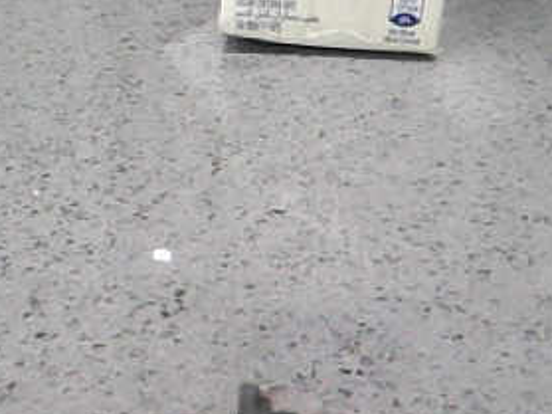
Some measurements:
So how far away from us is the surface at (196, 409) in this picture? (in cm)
18.4 cm

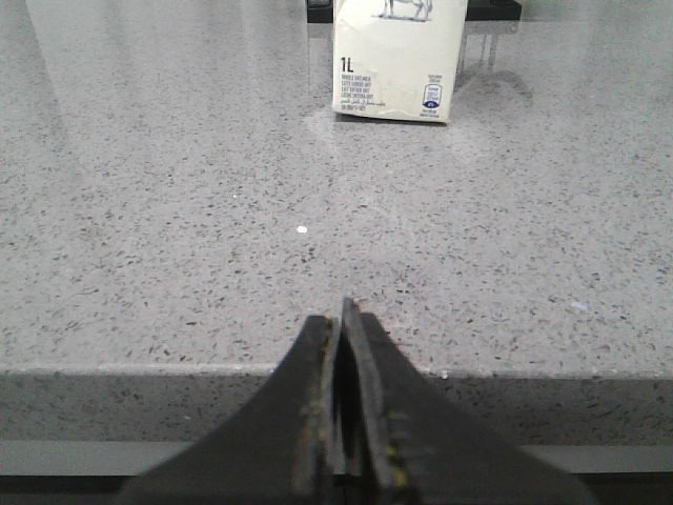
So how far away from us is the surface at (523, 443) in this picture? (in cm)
17.5 cm

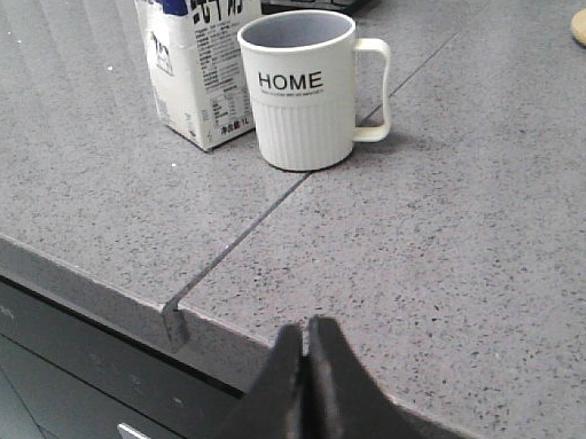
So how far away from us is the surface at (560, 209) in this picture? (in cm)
33.6 cm

